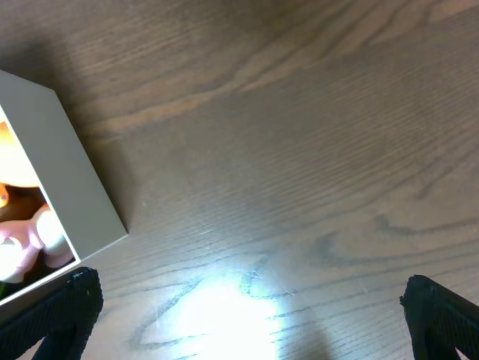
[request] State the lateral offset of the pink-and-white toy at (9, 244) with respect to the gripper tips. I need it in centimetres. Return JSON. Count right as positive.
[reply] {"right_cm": -21.9}
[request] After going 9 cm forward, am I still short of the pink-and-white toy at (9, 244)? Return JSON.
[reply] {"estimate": true}
